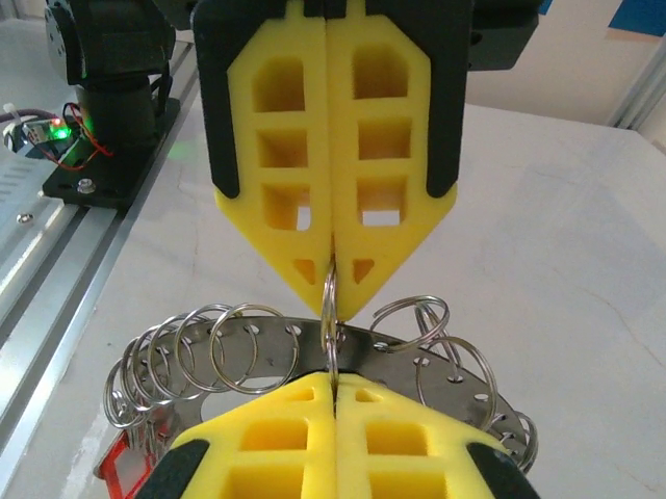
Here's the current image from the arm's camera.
> Calculate the end-effector-frame translation, excluding approach, that aligns the gripper with the green light at pixel (60, 132). [cm] No need to be exact. Tell me briefly.
26 cm left and 0 cm up, then it's aligned.
> What's the approach-axis offset to the green light at pixel (60, 132) from the fingertips, in cm? No need to be exact. Tell me briefly.
The green light at pixel (60, 132): 31 cm.
